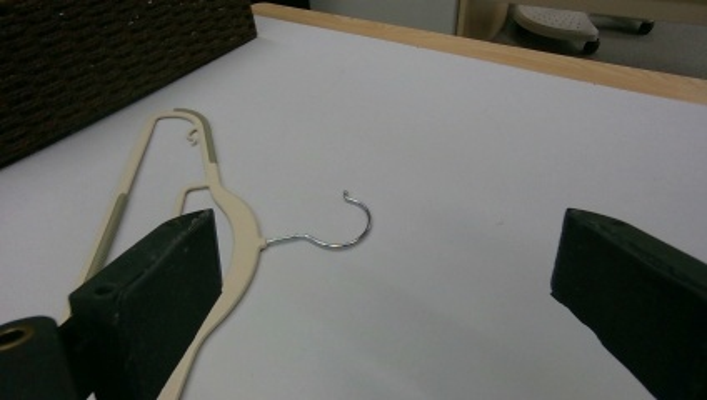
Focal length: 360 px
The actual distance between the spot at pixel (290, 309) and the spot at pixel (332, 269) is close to 3.7 cm.
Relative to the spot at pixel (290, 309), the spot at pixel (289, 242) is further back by 3.6 cm.
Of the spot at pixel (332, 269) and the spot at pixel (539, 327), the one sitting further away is the spot at pixel (332, 269).
